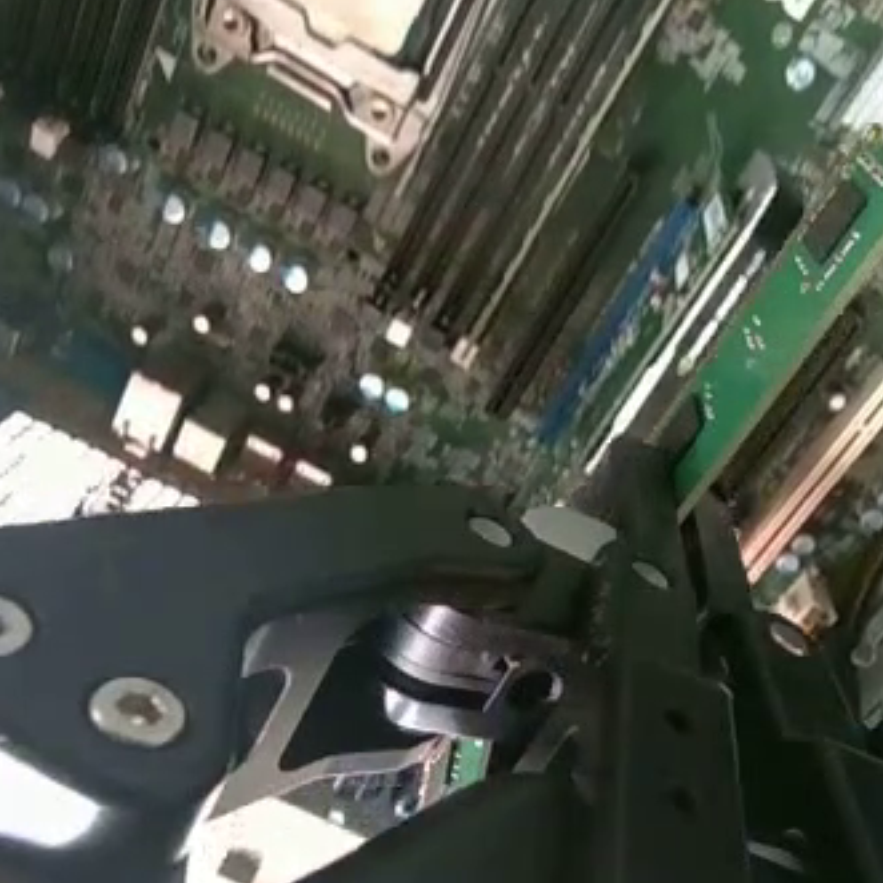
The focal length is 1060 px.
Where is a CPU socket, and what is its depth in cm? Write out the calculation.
Location: (361, 22)
Edge pixels: (196, 52), (465, 52)
Apparent size = 465 - 196 = 269 px
Physical size ~ 7.9 cm
Distance from the camera = focal length * physical size / apparent size = 1060 * 7.9 / 269 = 31.1 cm
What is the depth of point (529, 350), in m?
0.337
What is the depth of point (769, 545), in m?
0.360
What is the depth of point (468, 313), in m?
0.334
